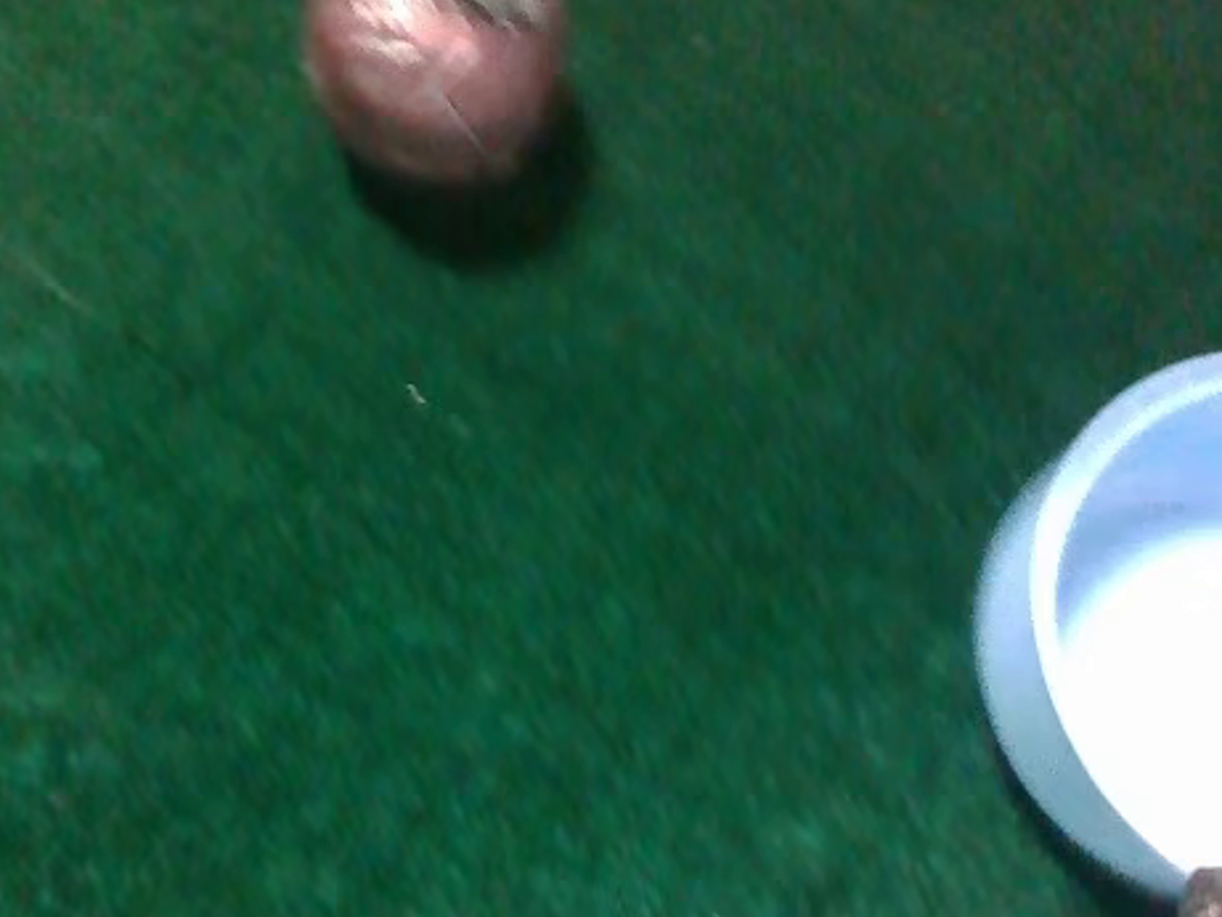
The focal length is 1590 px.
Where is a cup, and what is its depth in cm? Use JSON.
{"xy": [1162, 621], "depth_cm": 38.2}
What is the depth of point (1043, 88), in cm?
41.0
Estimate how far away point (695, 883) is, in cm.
36.4
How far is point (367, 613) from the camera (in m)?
0.367
